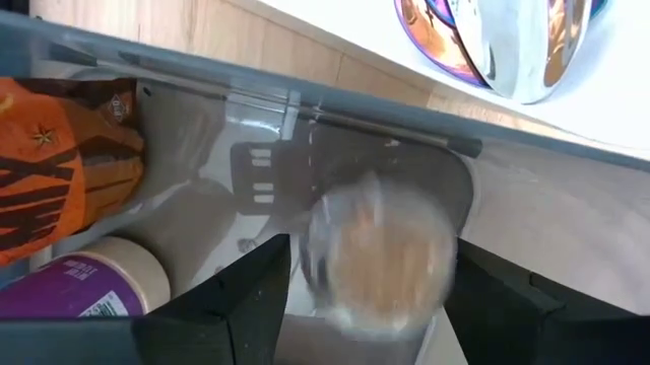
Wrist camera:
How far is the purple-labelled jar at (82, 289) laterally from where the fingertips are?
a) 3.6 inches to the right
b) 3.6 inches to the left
b)
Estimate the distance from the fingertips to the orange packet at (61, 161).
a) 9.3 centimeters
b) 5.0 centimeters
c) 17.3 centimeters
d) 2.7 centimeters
a)
